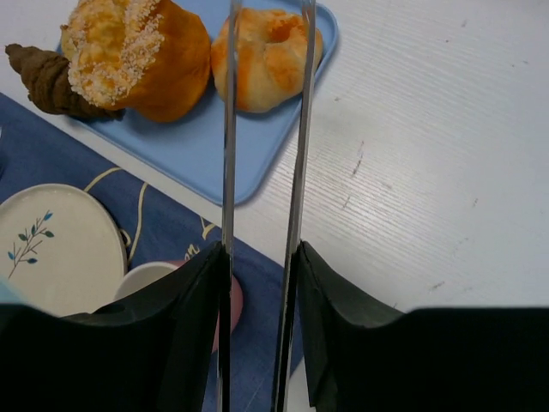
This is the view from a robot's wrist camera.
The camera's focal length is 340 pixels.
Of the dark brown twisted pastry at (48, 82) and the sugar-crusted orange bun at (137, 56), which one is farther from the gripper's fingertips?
The dark brown twisted pastry.

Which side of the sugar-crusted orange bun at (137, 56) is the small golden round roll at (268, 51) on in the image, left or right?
Right.

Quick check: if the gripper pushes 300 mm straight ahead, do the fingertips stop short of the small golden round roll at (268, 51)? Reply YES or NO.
NO.

